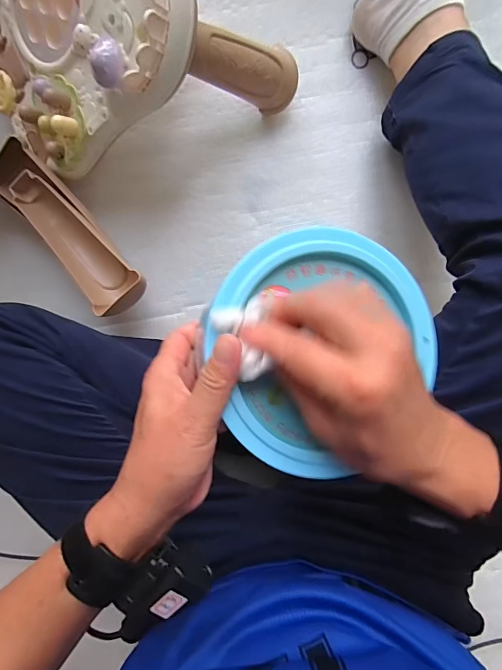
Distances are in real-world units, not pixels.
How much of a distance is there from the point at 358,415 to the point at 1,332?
1.131 feet

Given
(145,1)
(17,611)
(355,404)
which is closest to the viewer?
(355,404)

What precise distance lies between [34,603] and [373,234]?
537 millimetres

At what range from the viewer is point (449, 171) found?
0.382 meters

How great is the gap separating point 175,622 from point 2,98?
61.4 cm

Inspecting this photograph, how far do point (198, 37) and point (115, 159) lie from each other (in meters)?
0.190

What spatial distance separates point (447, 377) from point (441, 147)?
235mm

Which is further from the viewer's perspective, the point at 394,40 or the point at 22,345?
the point at 394,40

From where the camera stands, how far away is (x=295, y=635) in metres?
0.285

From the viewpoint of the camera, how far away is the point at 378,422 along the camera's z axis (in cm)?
19.5

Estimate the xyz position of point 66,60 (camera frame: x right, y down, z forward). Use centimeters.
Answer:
(-19.8, -29.2, 41.8)

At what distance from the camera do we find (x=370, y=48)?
0.507 metres

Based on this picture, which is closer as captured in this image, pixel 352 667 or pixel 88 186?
pixel 352 667

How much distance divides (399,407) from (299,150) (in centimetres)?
45.1

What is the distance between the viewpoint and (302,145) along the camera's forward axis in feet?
1.765

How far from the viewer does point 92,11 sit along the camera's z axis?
0.388m

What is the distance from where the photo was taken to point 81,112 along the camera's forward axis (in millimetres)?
425

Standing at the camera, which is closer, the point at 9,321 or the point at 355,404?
the point at 355,404

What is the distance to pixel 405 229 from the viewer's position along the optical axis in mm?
534

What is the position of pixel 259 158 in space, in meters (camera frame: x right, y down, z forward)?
(0.012, -0.242, 0.531)

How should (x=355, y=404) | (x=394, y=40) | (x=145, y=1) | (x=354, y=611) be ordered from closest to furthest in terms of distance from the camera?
(x=355, y=404) < (x=354, y=611) < (x=145, y=1) < (x=394, y=40)

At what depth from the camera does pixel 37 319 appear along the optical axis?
1.340ft

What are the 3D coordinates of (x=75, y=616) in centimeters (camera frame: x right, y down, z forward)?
(-11.2, 18.0, 23.4)
